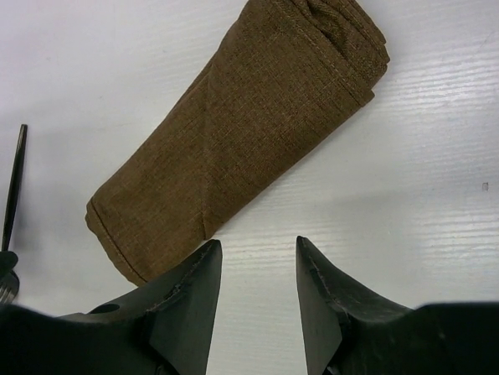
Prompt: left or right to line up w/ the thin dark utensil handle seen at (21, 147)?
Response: left

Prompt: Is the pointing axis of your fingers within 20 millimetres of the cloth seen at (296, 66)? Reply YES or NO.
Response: NO

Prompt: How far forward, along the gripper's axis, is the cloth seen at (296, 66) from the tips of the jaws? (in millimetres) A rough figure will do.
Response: 100 millimetres

